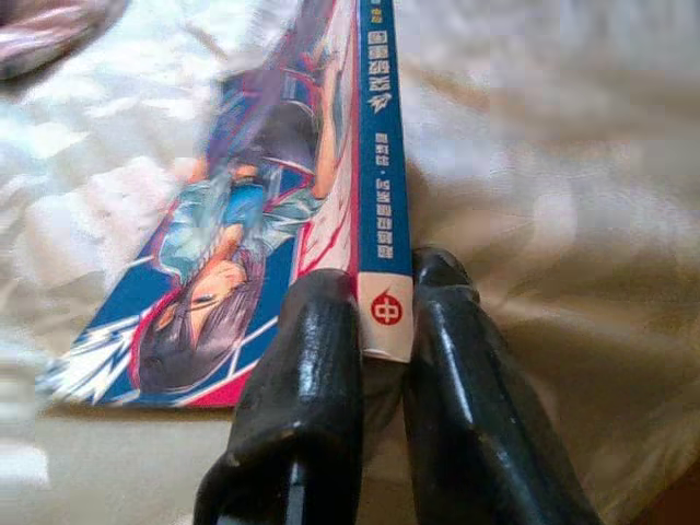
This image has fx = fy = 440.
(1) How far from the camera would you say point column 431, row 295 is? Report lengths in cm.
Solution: 7.4 centimetres.
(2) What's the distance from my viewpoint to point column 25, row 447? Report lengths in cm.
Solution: 13.2 centimetres.
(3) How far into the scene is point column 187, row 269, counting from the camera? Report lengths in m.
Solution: 0.181 metres.
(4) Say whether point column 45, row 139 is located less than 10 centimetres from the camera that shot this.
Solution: No.
